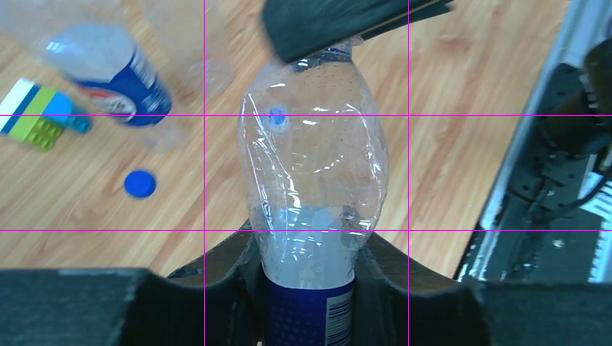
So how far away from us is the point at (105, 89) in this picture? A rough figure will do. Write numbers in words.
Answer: twenty-three centimetres
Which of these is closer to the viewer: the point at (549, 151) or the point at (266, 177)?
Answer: the point at (266, 177)
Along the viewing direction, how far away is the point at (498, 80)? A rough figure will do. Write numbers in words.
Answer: thirty-nine centimetres
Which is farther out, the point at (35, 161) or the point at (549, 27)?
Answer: the point at (549, 27)
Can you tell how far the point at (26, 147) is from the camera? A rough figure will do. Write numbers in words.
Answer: thirty-five centimetres
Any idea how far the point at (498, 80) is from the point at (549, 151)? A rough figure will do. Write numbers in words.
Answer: eleven centimetres
